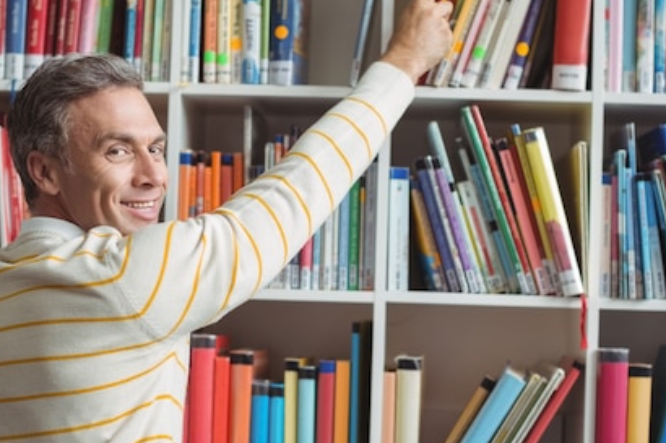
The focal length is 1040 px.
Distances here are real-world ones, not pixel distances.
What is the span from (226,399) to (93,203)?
805 mm

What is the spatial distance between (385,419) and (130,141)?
0.94 m

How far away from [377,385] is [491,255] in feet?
1.20

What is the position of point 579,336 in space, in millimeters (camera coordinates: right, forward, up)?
(525, 2234, -246)

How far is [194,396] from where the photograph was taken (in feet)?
7.23

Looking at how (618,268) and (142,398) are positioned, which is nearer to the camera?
(142,398)

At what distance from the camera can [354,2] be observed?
2.59m

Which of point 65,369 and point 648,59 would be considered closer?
point 65,369

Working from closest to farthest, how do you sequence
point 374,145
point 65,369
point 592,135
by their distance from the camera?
point 65,369 < point 374,145 < point 592,135

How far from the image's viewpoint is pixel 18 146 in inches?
61.1

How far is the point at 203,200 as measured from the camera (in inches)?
88.8

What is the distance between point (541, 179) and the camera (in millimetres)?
2142

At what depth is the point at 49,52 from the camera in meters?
2.27

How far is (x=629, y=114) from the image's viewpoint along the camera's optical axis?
2366 millimetres

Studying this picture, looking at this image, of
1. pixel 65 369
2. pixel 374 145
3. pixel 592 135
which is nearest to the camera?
pixel 65 369

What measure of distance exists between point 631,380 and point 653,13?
773mm

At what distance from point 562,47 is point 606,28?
111 millimetres

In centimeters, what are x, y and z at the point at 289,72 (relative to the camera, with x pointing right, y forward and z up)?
(-9, 223, 32)

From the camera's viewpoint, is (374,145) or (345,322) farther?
(345,322)

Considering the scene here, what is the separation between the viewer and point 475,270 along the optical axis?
221 cm

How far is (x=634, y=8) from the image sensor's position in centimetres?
224

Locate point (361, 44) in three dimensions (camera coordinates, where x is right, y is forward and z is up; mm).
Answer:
(60, 2202, 374)

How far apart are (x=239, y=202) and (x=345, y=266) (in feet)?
2.73
